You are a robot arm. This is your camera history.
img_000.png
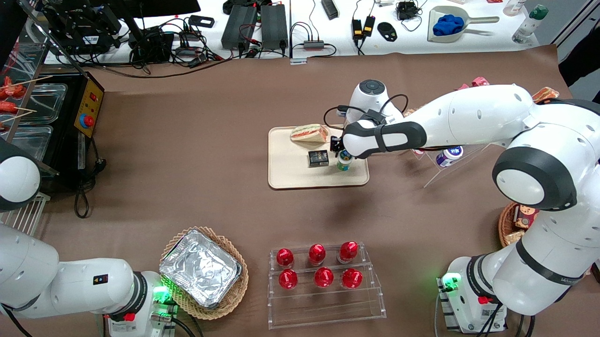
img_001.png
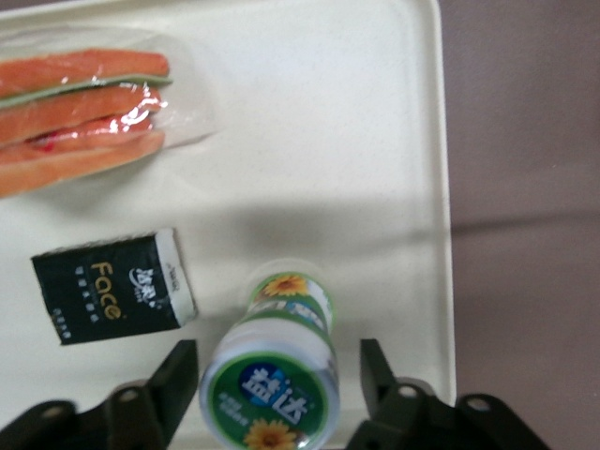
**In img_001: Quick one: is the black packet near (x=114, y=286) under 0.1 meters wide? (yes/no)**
Yes.

